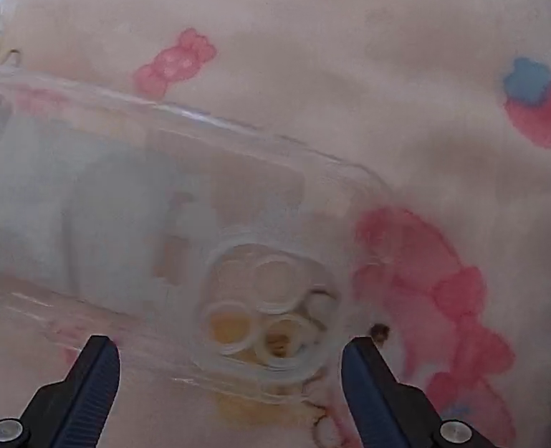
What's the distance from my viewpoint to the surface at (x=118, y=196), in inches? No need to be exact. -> 5 in
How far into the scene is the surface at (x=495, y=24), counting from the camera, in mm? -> 130 mm
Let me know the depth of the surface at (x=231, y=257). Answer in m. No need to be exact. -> 0.13 m
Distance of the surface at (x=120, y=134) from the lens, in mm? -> 132 mm
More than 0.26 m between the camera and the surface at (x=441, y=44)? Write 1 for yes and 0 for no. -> 0
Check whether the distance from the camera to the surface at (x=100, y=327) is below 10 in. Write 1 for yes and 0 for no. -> 1
